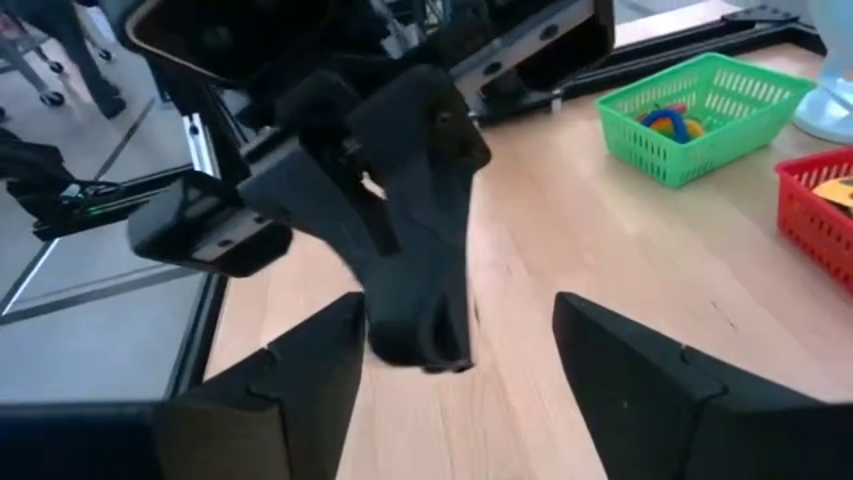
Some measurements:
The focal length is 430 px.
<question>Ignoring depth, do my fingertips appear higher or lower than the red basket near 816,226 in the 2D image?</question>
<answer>In the 2D image, the fingertips appear lower than the red basket near 816,226.</answer>
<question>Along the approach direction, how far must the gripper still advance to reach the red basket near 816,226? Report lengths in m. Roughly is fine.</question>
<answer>I'd say 0.18 m.</answer>
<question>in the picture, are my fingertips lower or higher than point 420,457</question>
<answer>In the picture, the fingertips appear higher than point 420,457.</answer>
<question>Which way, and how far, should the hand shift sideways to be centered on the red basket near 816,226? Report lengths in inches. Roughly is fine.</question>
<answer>10 in right, roughly.</answer>
